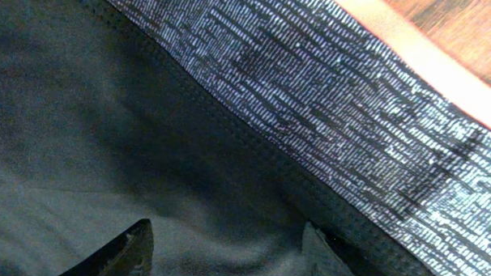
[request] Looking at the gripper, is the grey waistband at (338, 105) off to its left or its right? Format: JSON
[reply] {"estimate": "right"}
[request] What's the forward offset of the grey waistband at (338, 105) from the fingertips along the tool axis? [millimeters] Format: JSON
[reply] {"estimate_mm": 8}
